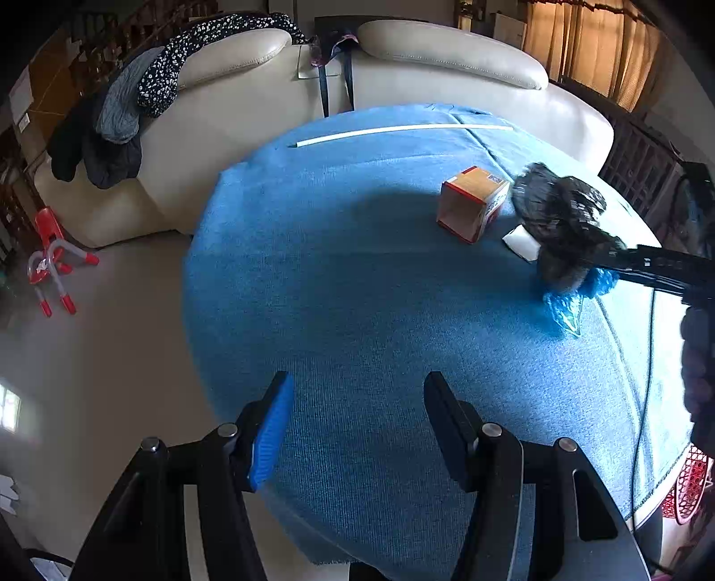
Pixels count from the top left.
**Question:** Figure out whether the blue bag near (572, 304) or the surface at (490, 149) is nearer the camera.
**Answer:** I'd say the blue bag near (572, 304).

**Question:** If you stretched a string from the surface at (261, 305) straight to the blue bag near (572, 304), how long would it be? A rough figure will do.
**Answer:** Straight line: 11 in.

**Question:** Camera distance of the surface at (587, 258)? A rough figure will do.
**Answer:** Close to 6 in.

**Question:** How far is the surface at (241, 144) from me, looking through this camera? A rough figure will do.
**Answer:** The camera is 25 in from the surface at (241, 144).

**Question:** How big is the depth gap between the surface at (363, 226) and the surface at (368, 345)? A rough figure will do.
**Answer:** Around 3 in, I think.

